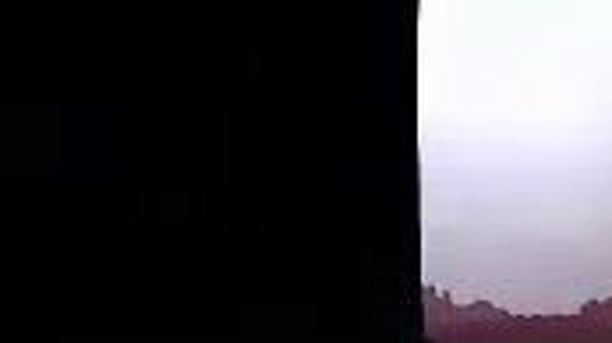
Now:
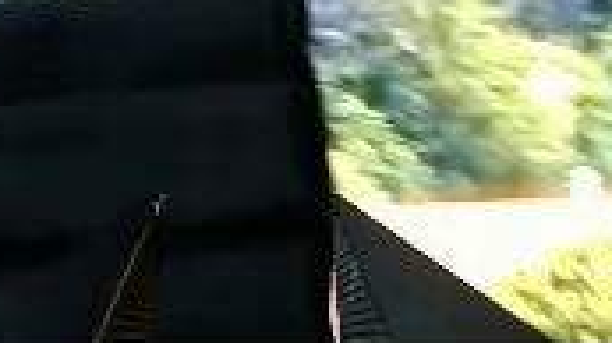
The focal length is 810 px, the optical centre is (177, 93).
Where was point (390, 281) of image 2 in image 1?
on the gripper
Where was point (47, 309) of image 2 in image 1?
on the gripper
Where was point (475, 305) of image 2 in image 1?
on the gripper
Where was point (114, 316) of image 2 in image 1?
on the gripper
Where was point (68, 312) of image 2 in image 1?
on the gripper
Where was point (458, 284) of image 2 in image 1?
on the gripper
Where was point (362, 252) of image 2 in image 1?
on the gripper
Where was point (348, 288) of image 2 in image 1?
on the gripper
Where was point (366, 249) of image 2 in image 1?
on the gripper
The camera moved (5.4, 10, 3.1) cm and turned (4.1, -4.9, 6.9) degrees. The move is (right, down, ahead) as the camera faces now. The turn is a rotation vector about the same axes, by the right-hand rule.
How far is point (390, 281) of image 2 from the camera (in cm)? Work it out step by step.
Match in image 1: it moves with the camera, so can't triangulate
Depth ≈ 12.3 cm
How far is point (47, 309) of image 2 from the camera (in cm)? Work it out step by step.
Match in image 1: it moves with the camera, so can't triangulate
Depth ≈ 11.2 cm
